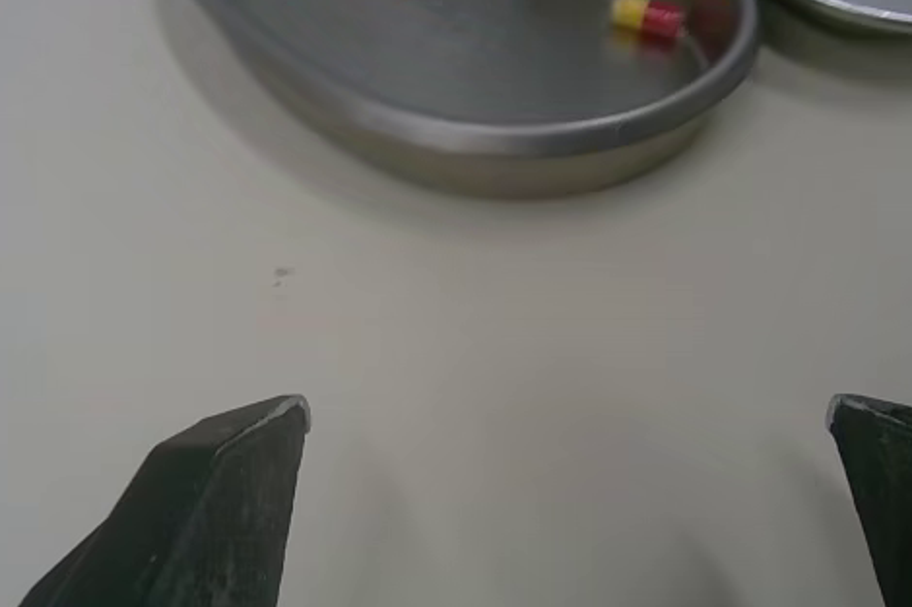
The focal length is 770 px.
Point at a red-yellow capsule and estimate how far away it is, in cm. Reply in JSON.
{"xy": [656, 18], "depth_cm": 19.5}
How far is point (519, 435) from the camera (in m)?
0.136
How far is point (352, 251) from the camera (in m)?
0.158
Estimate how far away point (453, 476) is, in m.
0.131
